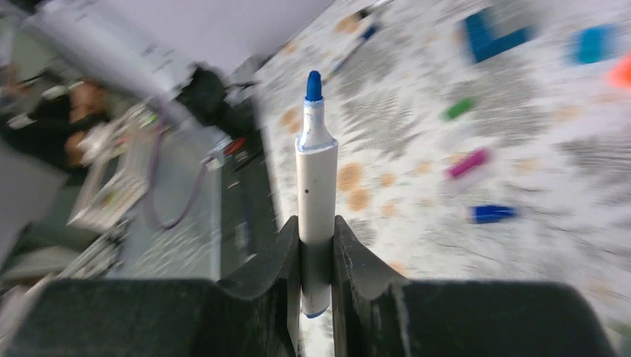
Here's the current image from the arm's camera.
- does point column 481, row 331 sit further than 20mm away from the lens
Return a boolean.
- True
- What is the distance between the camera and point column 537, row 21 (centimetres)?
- I'd say 34cm.
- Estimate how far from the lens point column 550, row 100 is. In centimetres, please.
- It's 29cm away.
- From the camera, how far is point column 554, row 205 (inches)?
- Its depth is about 10in.
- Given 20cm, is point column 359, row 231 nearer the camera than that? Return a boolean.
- False
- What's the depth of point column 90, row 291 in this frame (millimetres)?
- About 33mm.
